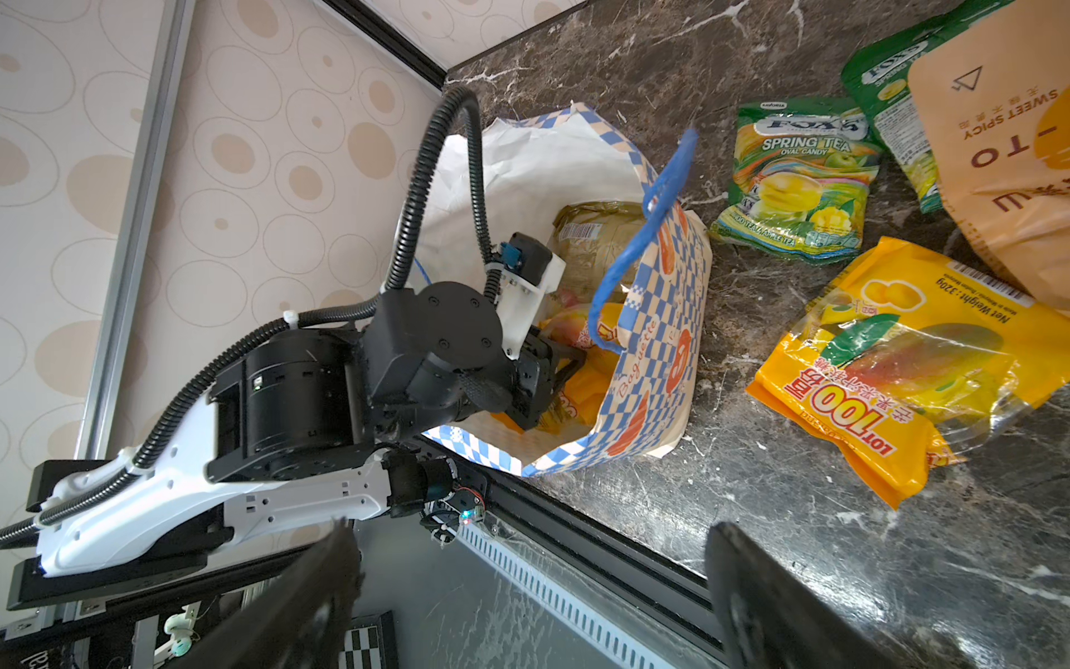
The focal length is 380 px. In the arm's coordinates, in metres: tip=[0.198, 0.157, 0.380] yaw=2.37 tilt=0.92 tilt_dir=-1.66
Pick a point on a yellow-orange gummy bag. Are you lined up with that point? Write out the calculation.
Yellow-orange gummy bag: pixel (923, 354)
Going straight down, the gripper lands at: (768, 442)
Gap right in the picture ≈ 0.113 m
Gap up in the picture ≈ 0.066 m
Picture right, in the arm's axes = (cos(yaw), sin(yaw)) = (cos(2.37), sin(2.37)) = (-0.717, 0.697)
Picture up, in the arm's axes = (-sin(yaw), cos(yaw)) = (-0.697, -0.717)
Move = gap right * picture right + gap up * picture up = 0.113 * (-0.717, 0.697) + 0.066 * (-0.697, -0.717) = (-0.127, 0.031) m
Goal = tip + move = (0.198, 0.157) + (-0.127, 0.031) = (0.071, 0.188) m
Length of the move = sqrt((-0.127)^2 + 0.031^2) = 0.131 m
Lined up (within 0.02 m)? 0.131 >= 0.02, so no
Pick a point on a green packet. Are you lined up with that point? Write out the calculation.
Green packet: pixel (808, 151)
Going straight down, the gripper lands at: (768, 442)
Gap right in the picture ≈ 0.067 m
Gap up in the picture ≈ 0.249 m
Picture right, in the arm's axes = (cos(yaw), sin(yaw)) = (cos(2.37), sin(2.37)) = (-0.717, 0.697)
Picture up, in the arm's axes = (-sin(yaw), cos(yaw)) = (-0.697, -0.717)
Move = gap right * picture right + gap up * picture up = 0.067 * (-0.717, 0.697) + 0.249 * (-0.697, -0.717) = (-0.222, -0.132) m
Goal = tip + move = (0.198, 0.157) + (-0.222, -0.132) = (-0.024, 0.025) m
Length of the move = sqrt((-0.222)^2 + (-0.132)^2) = 0.258 m
Lined up (within 0.02 m)? 0.258 >= 0.02, so no
